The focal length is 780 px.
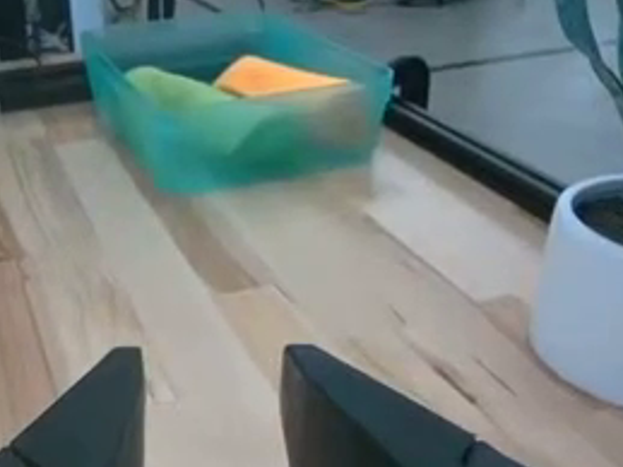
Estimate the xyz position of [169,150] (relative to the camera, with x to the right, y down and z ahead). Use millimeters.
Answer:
(-100, -59, 545)

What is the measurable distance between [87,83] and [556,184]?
437 millimetres

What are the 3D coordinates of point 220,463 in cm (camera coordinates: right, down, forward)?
(-3.8, 9.6, 32.7)

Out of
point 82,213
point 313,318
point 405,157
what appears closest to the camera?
point 313,318

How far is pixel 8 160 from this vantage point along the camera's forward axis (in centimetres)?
61.0

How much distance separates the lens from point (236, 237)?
19.93 inches

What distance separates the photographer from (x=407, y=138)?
674mm

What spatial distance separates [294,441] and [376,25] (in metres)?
4.07

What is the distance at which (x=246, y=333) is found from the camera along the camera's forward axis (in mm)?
413

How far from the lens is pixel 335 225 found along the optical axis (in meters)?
0.53

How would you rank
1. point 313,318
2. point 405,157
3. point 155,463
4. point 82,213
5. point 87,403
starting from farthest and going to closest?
1. point 405,157
2. point 82,213
3. point 313,318
4. point 155,463
5. point 87,403

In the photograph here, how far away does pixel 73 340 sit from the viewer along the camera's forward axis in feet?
1.29

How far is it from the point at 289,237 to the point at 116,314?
0.442 feet

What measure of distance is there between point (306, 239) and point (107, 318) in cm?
14.9

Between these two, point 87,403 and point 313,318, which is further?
point 313,318

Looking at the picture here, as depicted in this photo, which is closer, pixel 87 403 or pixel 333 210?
pixel 87 403

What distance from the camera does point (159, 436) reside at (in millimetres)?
338

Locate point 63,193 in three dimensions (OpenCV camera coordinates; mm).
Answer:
(-181, -30, 556)

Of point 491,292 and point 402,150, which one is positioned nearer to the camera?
point 491,292

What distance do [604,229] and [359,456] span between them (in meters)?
0.34

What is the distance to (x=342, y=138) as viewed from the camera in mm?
604

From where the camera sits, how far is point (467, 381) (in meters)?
0.39
